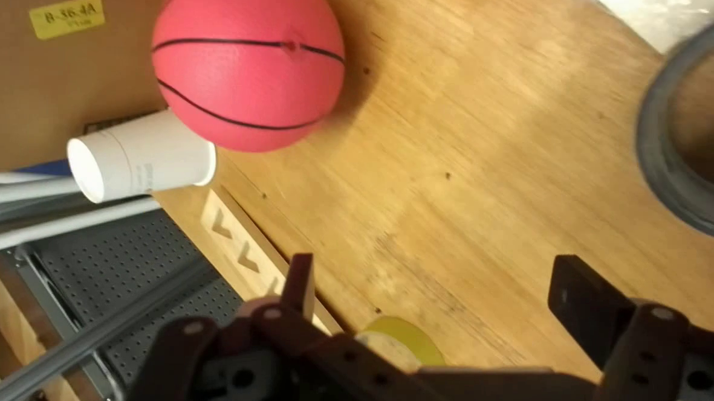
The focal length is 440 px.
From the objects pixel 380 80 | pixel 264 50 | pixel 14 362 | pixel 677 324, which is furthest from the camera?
pixel 14 362

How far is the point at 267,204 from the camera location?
0.424 meters

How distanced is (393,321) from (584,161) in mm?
195

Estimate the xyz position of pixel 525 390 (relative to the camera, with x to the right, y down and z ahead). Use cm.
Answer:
(3.4, 3.9, 9.0)

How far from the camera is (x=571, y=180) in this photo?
0.819ft

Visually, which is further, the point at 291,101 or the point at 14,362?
the point at 14,362

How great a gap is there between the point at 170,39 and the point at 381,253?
8.30 inches

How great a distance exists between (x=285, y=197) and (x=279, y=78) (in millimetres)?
177

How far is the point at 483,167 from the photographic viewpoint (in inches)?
10.97

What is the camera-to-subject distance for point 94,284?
39.12 inches

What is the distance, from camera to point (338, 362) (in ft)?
0.289

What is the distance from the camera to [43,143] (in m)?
0.396

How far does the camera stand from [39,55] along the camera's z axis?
0.324 m

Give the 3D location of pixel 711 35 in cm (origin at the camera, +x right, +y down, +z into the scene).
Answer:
(12.8, -6.0, 16.4)

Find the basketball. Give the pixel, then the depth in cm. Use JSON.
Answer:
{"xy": [248, 73], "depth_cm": 23.5}

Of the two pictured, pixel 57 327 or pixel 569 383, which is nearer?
pixel 569 383

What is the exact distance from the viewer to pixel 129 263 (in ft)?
3.490

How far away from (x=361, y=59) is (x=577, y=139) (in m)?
0.148
